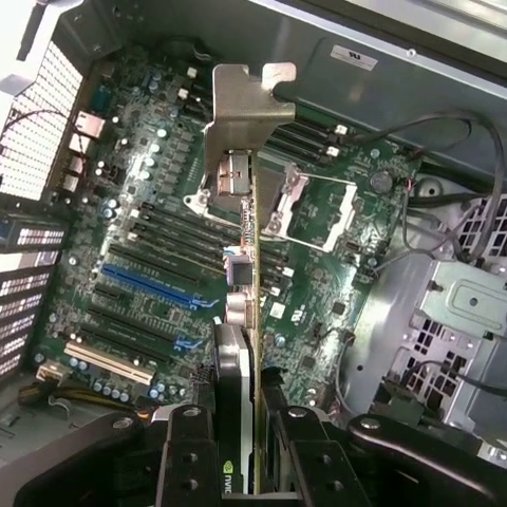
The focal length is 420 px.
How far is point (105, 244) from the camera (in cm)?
39.4
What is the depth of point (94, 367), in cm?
39.5
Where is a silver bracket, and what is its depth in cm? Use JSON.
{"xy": [466, 298], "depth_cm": 31.0}
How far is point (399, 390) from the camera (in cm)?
32.7
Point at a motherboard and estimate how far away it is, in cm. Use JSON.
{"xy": [137, 298], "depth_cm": 39.5}
